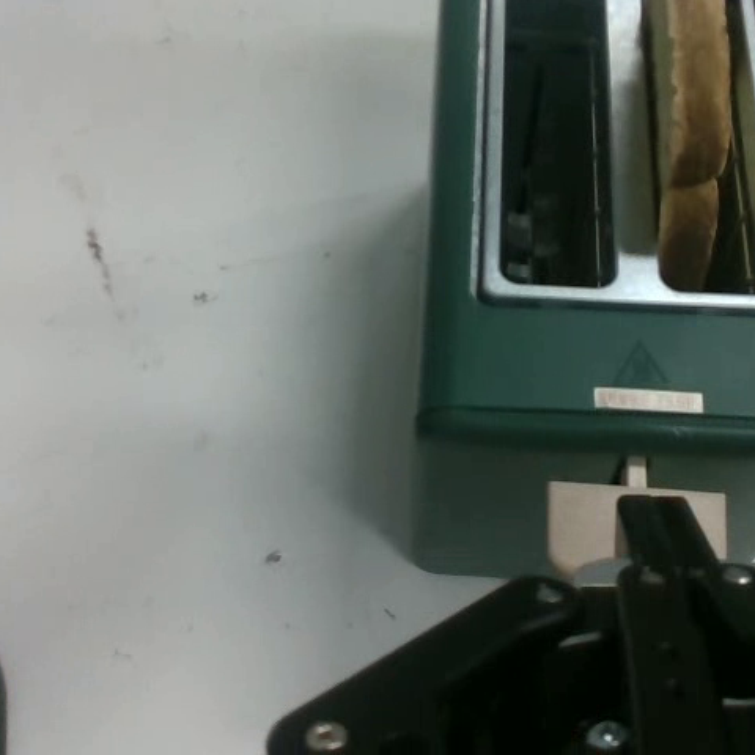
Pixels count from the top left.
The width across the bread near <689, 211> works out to 1.6 centimetres.
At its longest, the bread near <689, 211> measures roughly 3.2 centimetres.
